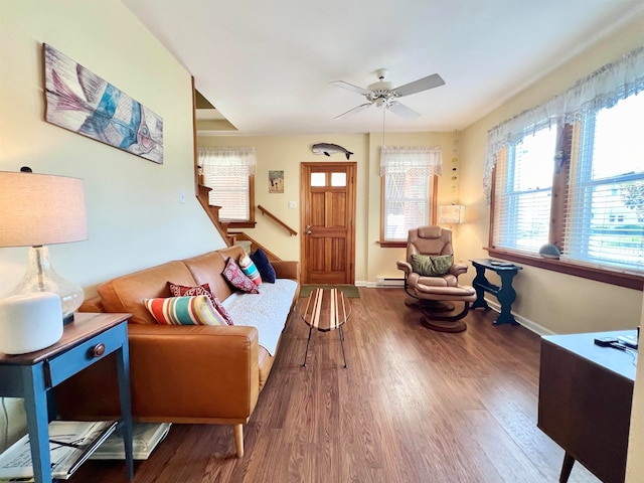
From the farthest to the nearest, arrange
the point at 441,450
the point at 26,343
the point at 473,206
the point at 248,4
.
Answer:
the point at 473,206, the point at 248,4, the point at 441,450, the point at 26,343

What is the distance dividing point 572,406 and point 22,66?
2712 millimetres

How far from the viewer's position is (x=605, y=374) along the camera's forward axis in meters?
0.93

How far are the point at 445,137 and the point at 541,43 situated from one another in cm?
221

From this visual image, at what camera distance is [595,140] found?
2.15 metres

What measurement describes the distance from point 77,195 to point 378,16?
6.82ft

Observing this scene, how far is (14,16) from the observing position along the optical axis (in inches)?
44.5

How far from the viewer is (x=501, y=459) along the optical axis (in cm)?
129

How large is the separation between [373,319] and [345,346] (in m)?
0.77

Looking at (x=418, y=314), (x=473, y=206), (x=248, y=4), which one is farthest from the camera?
(x=473, y=206)

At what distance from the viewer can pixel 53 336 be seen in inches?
35.0

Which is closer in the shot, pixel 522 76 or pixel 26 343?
pixel 26 343

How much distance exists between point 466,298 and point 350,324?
4.04 feet

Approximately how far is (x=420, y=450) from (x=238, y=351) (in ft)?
3.43

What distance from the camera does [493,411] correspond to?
1.61m

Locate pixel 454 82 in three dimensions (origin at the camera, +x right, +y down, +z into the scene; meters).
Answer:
(1.37, -1.65, 2.73)

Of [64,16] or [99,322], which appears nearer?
[99,322]

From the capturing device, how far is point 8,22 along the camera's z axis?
1109 millimetres

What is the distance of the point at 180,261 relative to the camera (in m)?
2.11

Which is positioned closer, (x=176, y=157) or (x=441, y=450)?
(x=441, y=450)

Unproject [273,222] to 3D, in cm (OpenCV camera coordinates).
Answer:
(-85, -32, 461)

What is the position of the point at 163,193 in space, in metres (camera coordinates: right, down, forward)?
(-1.33, -0.40, 2.22)

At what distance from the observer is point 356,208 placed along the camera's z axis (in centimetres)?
453
